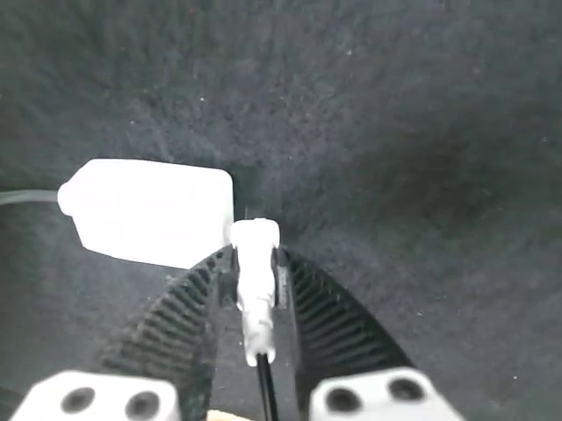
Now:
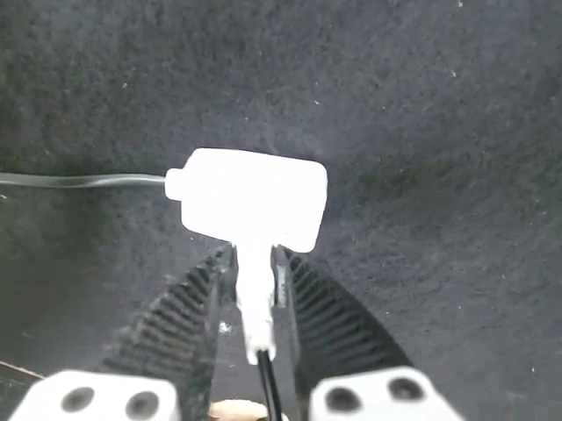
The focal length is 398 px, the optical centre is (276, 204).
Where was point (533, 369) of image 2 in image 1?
[515, 376]
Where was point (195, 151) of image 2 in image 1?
[87, 162]
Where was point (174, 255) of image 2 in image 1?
[99, 271]
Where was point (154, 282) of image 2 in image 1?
[88, 299]
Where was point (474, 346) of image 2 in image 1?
[445, 354]
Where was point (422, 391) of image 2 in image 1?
on the gripper
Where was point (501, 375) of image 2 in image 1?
[482, 383]
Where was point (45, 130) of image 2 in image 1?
out of view
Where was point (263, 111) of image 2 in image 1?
[148, 112]
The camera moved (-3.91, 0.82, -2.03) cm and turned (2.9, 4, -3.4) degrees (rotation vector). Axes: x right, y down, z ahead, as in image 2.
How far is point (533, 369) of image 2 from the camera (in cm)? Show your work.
Match in image 1: (515, 376)
Lens distortion: small
Corrected for the turn = (515, 376) rotated by (-2.9, -4, 3.4) degrees = (473, 406)
Shift in x = 473 - 533 = -60 px
Pixels from centre = 473 - 276 = 197 px
Depth = (focal length · move right - pixels from centre · move ahead) / shift = (398 · (-3.91) - 197 · (-2.03)) / (-60) = (-1556.18 - (-399.91)) / (-60) = -1156.27 / (-60) = 19.3 cm
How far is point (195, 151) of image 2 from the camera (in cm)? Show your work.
Match in image 1: (87, 162)
Lens distortion: small
Corrected for the turn = (87, 162) rotated by (-2.9, -4, 3.4) degrees = (55, 169)
Shift in x = 55 - 195 = -140 px
Pixels from centre = 55 - 276 = -221 px
Depth = (focal length · move right - pixels from centre · move ahead) / shift = (398 · (-3.91) - (-221) · (-2.03)) / (-140) = (-1556.18 - 448.63) / (-140) = -2004.81 / (-140) = 14.3 cm
